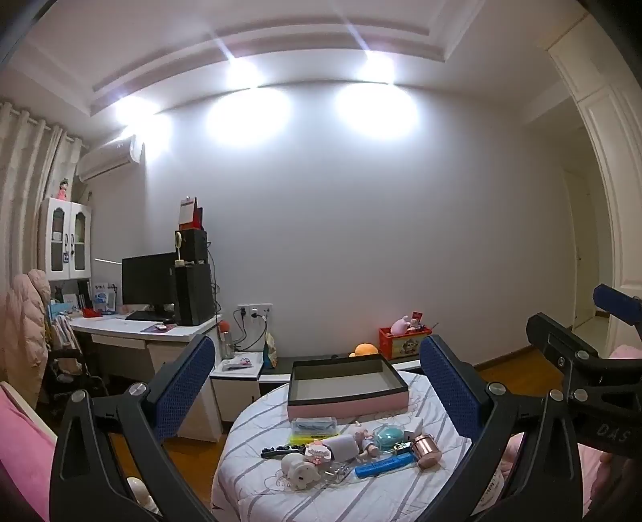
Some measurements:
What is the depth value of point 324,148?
1.68 m.
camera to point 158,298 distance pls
1.48 m.
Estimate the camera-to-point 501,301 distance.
1.72 m.
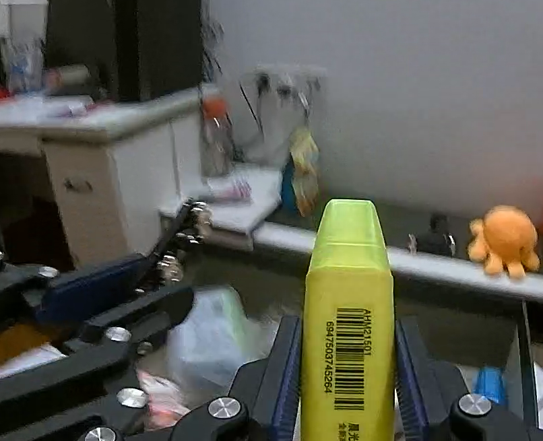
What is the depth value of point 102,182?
1.03 m.
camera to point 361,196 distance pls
1.34 m.
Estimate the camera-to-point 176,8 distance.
1.12 m.
